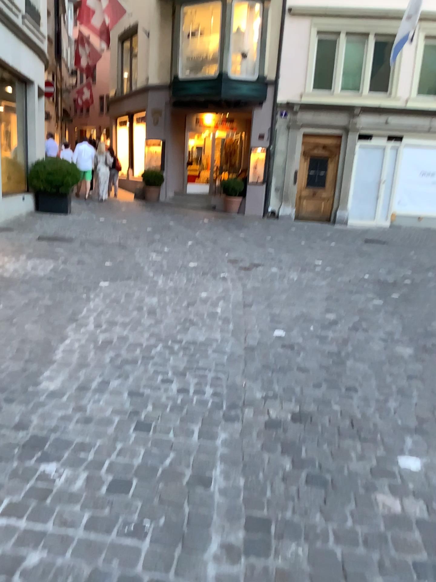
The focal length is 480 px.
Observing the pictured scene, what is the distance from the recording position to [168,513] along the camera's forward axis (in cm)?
174

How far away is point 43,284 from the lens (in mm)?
4465

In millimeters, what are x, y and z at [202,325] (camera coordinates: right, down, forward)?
(-118, 318, 3785)

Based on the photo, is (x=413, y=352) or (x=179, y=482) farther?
(x=413, y=352)

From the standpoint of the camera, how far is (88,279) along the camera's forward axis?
15.6 feet

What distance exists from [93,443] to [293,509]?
900 millimetres

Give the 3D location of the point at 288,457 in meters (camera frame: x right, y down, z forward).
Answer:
(0.32, 0.76, 2.13)

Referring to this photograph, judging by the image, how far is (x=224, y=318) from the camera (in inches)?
157

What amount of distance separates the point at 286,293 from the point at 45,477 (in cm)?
329

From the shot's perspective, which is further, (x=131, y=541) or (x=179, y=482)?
(x=179, y=482)

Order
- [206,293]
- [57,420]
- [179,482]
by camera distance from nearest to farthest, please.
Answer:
[179,482] → [57,420] → [206,293]

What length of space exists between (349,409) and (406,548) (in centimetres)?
97

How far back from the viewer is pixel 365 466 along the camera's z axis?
82.4 inches

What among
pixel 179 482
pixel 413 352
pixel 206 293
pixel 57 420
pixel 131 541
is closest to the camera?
pixel 131 541

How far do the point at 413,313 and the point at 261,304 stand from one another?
1369 mm

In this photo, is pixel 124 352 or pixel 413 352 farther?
pixel 413 352

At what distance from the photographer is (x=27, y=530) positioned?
1.60 metres

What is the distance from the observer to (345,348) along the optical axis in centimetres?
349

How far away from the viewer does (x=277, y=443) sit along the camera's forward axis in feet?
7.34

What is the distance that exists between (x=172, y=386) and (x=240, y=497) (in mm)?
967

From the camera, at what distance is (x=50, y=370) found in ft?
9.11

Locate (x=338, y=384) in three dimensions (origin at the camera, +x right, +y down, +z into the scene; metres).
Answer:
(0.73, 0.60, 2.89)

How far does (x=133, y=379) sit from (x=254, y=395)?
69 cm
